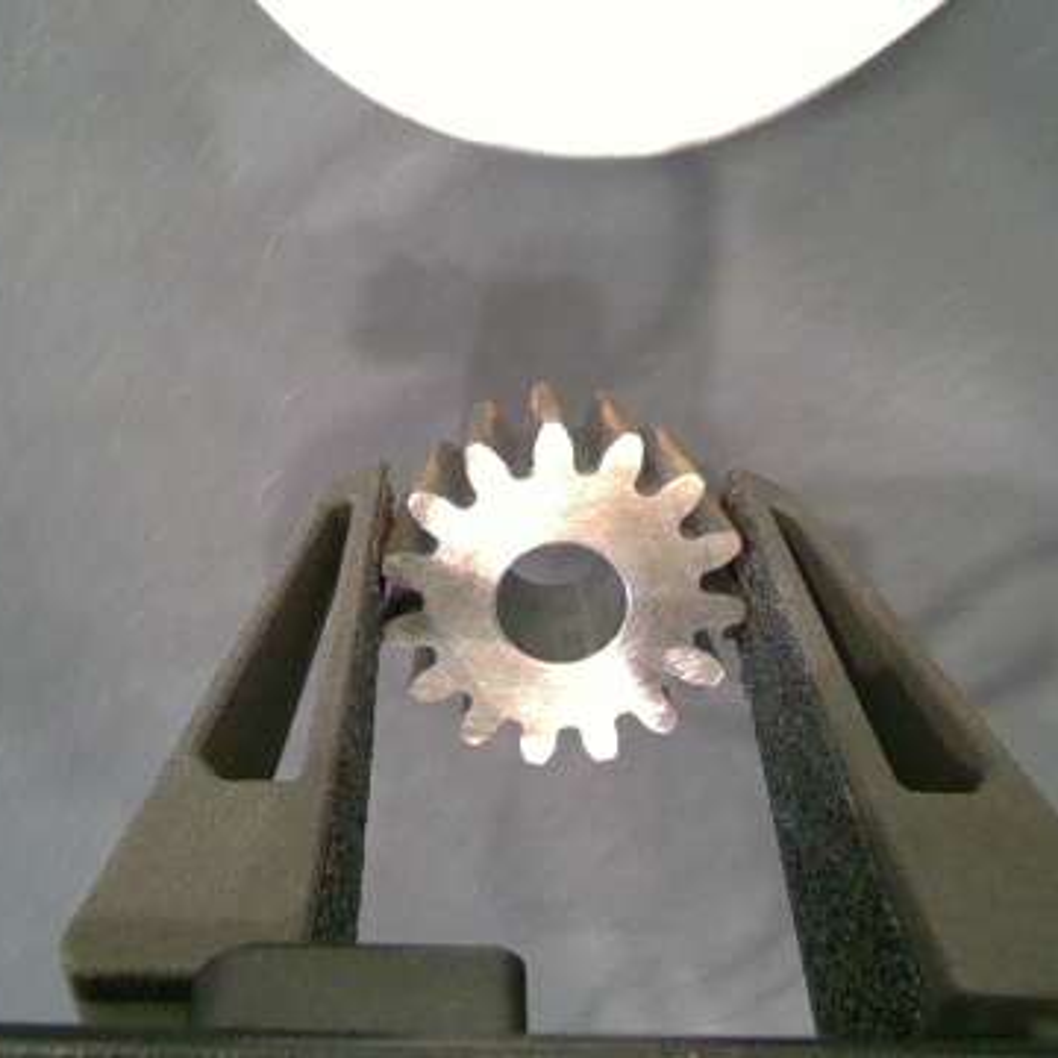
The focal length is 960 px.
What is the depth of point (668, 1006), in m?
0.203
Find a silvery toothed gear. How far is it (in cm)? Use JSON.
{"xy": [574, 527], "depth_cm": 10.3}
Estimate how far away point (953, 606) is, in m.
0.178
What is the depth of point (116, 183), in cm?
15.5
